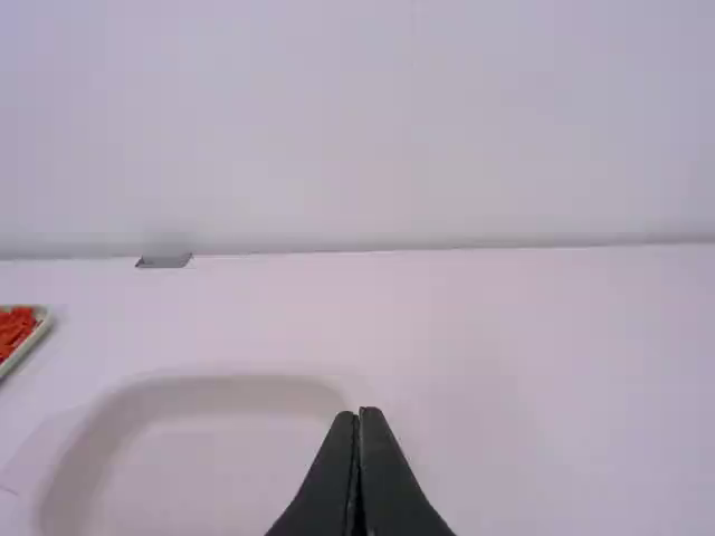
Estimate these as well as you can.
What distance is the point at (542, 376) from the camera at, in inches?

Around 14.7in.

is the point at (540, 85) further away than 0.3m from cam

Yes.

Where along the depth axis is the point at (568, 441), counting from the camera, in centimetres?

Around 31.6cm.

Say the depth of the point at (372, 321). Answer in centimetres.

Around 44.8cm.

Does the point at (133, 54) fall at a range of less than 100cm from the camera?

Yes.

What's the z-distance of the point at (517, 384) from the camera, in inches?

Around 14.4in.

